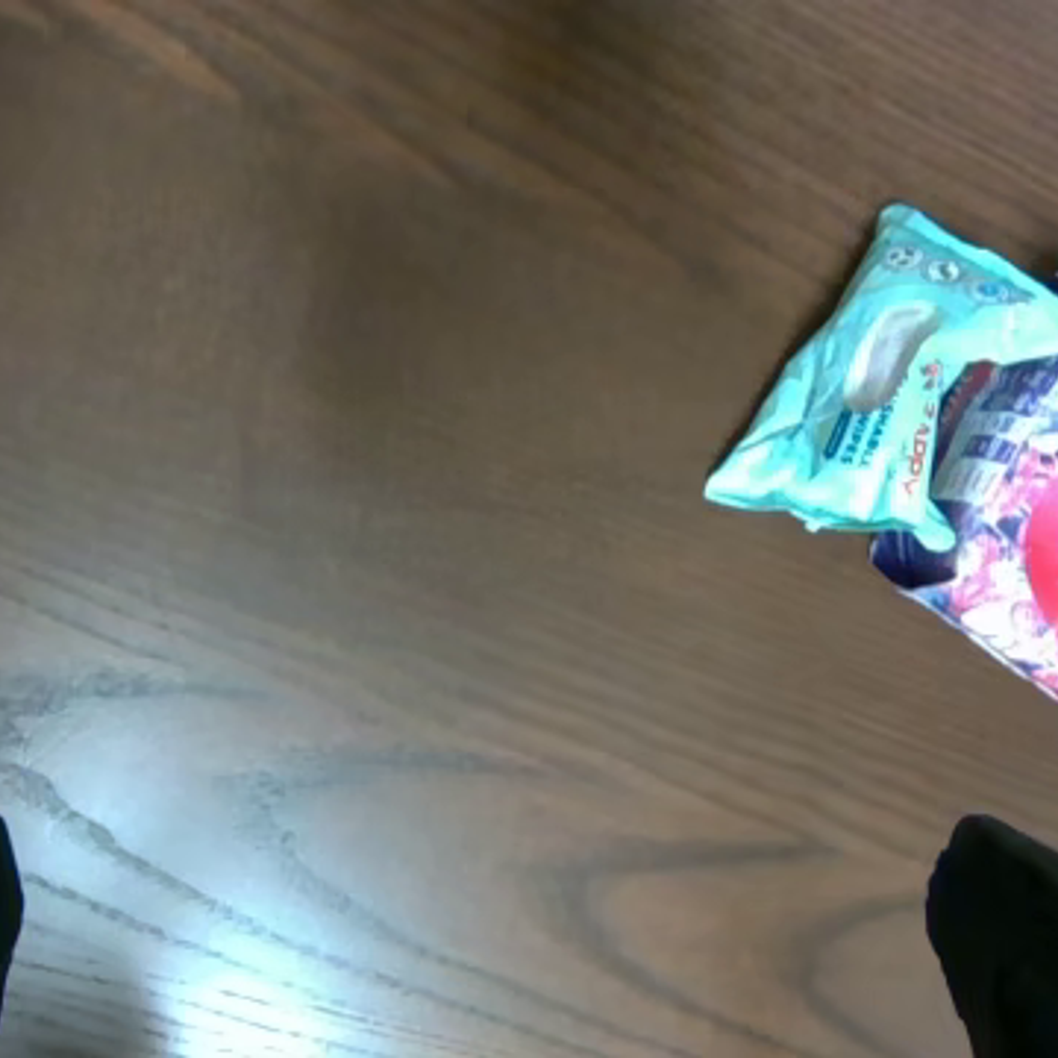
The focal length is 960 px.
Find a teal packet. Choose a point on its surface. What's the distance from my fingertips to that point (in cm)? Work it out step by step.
Where the fingertips would meet: pixel (463, 869), depth ≈ 9.5 cm
Teal packet: pixel (941, 310), depth ≈ 30.7 cm
Forward = object depth - fingertip depth = 30.7 - 9.5 = 21.2 cm
Right of the fingertips ≈ 15.2 cm
Down from the fingertips ≈ -10.5 cm
Straight-line distance = √(forward² + right² + down²) = √(21.2² + 15.2² + (-10.5)²) = 28.1 cm
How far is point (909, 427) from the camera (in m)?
0.301
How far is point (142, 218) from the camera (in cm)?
30.8
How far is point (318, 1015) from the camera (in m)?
0.326
